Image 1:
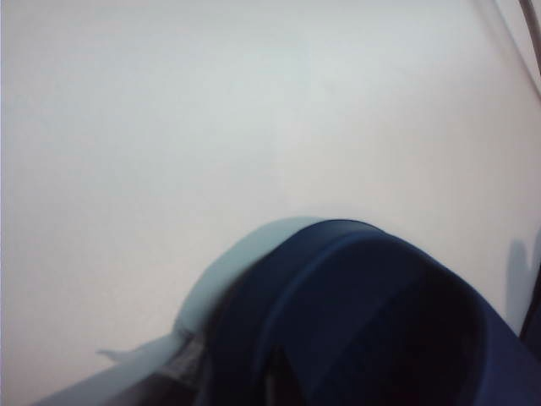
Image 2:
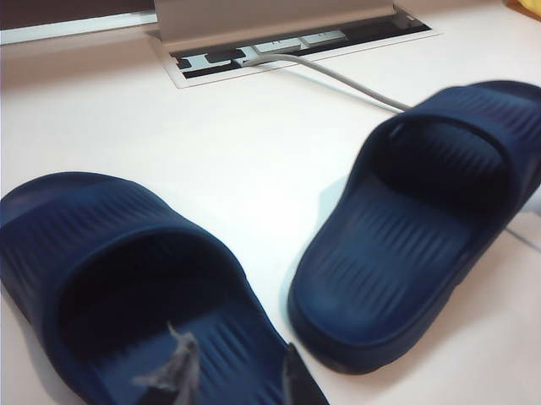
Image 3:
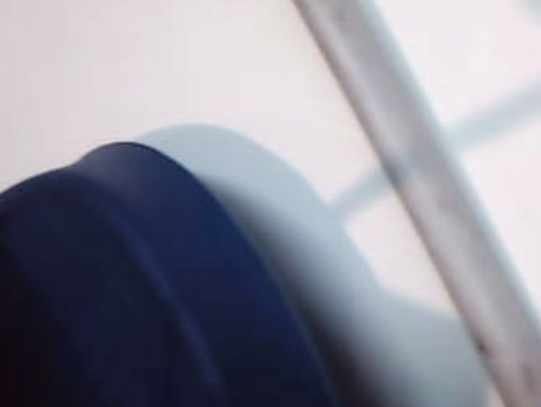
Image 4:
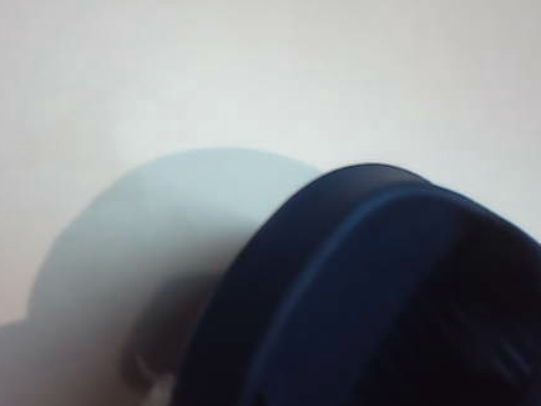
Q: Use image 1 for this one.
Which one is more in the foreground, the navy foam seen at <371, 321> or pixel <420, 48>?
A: navy foam seen at <371, 321>
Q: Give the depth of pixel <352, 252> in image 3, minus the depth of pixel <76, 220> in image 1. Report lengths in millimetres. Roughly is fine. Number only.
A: 24
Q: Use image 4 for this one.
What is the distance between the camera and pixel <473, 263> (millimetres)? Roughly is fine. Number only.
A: 148
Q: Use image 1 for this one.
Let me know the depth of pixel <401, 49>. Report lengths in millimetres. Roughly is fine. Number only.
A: 193
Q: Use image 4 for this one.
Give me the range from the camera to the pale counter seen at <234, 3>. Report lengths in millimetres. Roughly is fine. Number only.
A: 177
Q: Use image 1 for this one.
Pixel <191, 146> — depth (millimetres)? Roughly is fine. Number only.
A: 113
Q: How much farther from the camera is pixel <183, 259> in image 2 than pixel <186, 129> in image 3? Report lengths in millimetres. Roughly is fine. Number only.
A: 102
